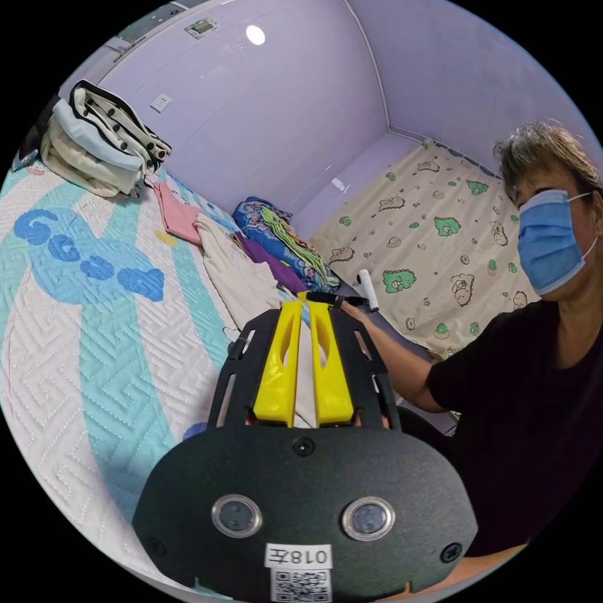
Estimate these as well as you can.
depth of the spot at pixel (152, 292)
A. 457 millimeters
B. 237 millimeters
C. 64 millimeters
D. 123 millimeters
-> B. 237 millimeters
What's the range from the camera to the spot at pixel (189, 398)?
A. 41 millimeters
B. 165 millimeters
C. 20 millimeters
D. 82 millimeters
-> B. 165 millimeters
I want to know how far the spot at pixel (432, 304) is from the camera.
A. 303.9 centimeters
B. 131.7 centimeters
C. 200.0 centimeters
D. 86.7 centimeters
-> B. 131.7 centimeters
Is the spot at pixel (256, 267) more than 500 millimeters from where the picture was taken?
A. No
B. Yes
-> B. Yes
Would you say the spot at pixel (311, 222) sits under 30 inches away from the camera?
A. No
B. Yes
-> A. No
